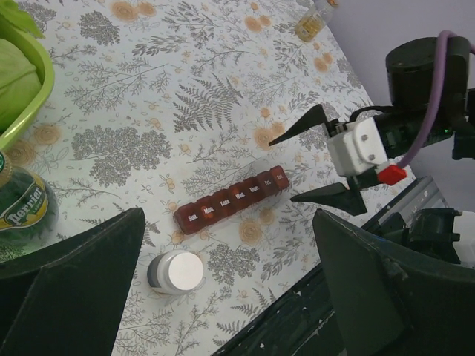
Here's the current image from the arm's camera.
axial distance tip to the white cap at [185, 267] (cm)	4.3
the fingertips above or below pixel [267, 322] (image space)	above
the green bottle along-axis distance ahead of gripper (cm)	4.8
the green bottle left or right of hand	left
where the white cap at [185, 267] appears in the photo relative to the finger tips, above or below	below
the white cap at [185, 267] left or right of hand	left
